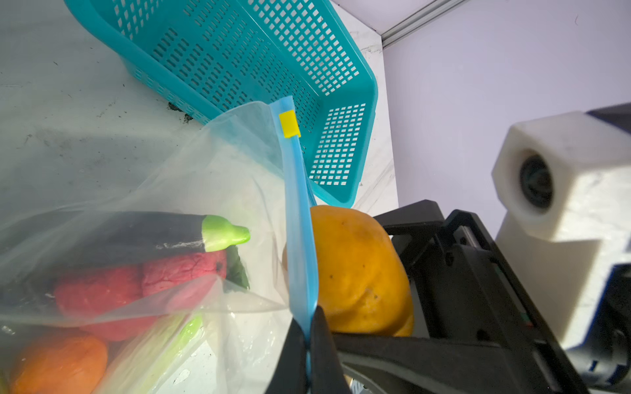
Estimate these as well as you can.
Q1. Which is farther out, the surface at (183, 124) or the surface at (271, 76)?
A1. the surface at (271, 76)

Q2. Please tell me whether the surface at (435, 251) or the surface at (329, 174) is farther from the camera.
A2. the surface at (329, 174)

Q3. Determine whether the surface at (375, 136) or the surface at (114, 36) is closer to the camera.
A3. the surface at (114, 36)

